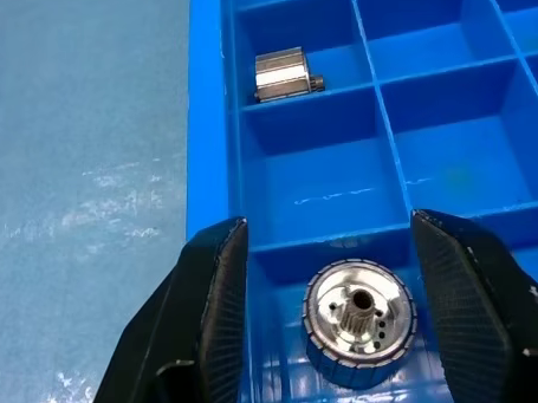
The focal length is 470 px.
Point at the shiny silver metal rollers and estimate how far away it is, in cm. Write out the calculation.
Pixel: (360, 313)
Opposite edges: (360, 260), (360, 388)
Span in the image = 388 − 260 = 128 px
True span ≈ 4.0 cm
Distance from the camera = focal length × true span ÷ span in the image = 470 × 4.0 ÷ 128 = 14.7 cm
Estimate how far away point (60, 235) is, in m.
0.205
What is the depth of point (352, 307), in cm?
13.7
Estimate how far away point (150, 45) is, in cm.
25.7
